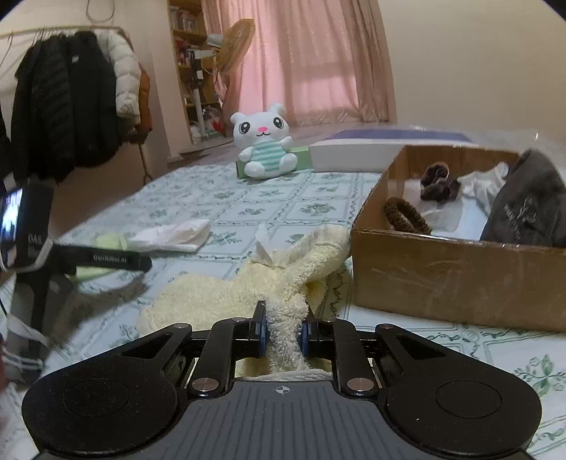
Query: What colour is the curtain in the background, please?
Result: Pink.
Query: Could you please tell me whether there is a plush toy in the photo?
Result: Yes, there is.
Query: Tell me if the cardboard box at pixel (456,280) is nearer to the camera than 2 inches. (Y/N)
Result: N.
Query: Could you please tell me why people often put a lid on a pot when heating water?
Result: A lid keeps the heat in, so the water boils sooner.
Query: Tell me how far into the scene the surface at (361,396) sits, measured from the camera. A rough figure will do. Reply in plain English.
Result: The estimated depth of the surface at (361,396) from the camera is 2 inches.
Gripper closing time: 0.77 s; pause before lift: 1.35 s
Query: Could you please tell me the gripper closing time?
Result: 0.77 s
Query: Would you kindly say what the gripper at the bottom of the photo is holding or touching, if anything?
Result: It appears to be touching a crumpled, cream-coloured piece of cloth.
